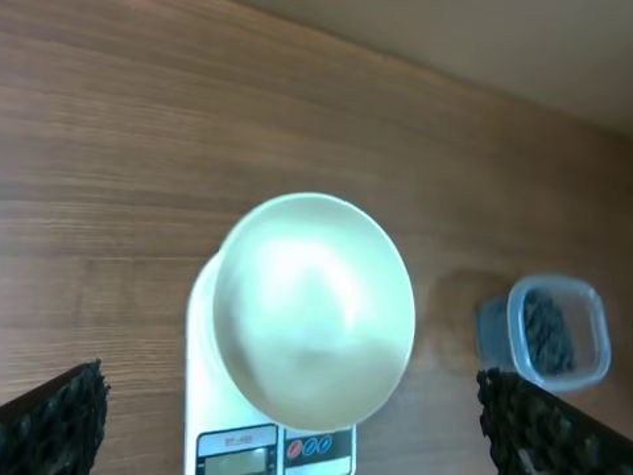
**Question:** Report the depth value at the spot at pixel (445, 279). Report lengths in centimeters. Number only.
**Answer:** 50.7

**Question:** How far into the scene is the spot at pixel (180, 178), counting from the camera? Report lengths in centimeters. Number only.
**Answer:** 37.8

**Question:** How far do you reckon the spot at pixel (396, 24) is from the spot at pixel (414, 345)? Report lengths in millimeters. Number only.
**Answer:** 368

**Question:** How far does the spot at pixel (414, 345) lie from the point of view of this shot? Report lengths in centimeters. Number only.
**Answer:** 46.5

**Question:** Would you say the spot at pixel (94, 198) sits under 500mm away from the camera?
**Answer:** yep

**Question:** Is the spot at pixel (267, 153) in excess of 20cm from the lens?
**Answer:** yep

